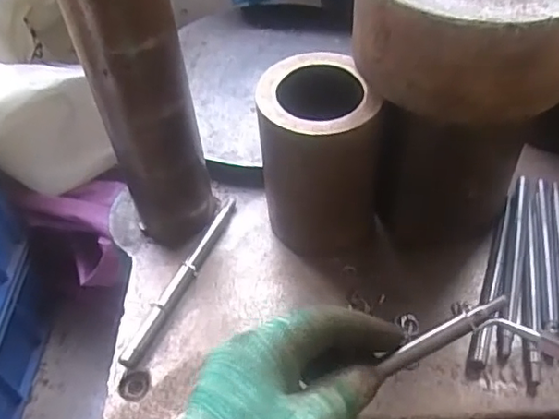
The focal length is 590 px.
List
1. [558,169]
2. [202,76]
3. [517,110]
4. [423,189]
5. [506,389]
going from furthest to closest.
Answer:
[202,76] > [558,169] > [423,189] > [506,389] > [517,110]

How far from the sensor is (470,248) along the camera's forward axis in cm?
47.3

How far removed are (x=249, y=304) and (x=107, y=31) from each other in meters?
0.217

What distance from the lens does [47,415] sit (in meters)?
0.850

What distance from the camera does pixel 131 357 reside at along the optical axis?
16.45 inches

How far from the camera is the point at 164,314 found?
440 mm

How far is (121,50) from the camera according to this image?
1.182ft

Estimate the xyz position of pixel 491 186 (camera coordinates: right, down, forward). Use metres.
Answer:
(0.165, -0.018, 0.448)

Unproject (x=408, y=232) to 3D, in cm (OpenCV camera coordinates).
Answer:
(10.5, 1.8, 46.9)

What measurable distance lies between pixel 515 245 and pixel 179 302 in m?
0.266

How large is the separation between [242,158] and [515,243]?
0.239m

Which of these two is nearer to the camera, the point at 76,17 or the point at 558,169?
the point at 76,17

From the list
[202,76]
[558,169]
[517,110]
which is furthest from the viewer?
[202,76]

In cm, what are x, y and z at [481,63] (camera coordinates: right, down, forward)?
(11.1, -8.0, 31.6)

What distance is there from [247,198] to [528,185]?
0.244 m

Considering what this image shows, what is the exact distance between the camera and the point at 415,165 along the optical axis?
0.423 metres

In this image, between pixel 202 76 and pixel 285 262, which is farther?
pixel 202 76

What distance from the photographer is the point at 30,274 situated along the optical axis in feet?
2.873

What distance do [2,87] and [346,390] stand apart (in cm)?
62.9

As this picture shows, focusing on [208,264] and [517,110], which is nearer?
[517,110]

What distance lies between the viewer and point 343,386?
296 millimetres

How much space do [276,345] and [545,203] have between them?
0.307 metres

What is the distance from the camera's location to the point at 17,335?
2.788 ft
